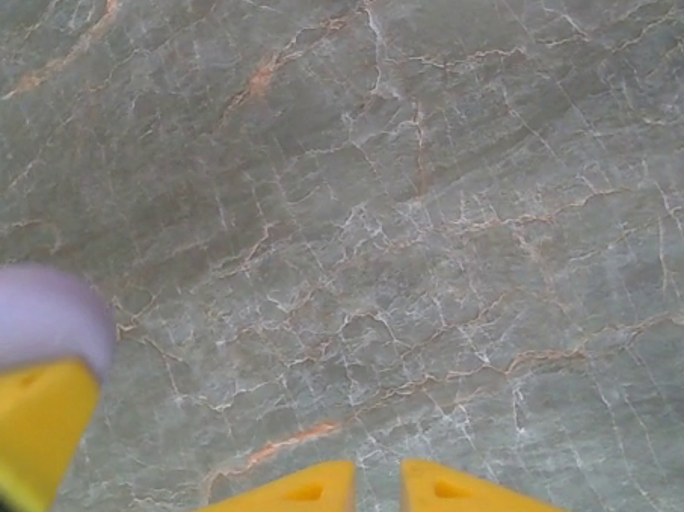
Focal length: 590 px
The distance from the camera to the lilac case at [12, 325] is 16 centimeters.
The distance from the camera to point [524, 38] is 23 centimeters.
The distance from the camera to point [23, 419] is 15 centimeters.
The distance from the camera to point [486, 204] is 24 centimeters.
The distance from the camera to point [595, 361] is 22 centimeters.
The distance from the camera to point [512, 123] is 24 centimeters.
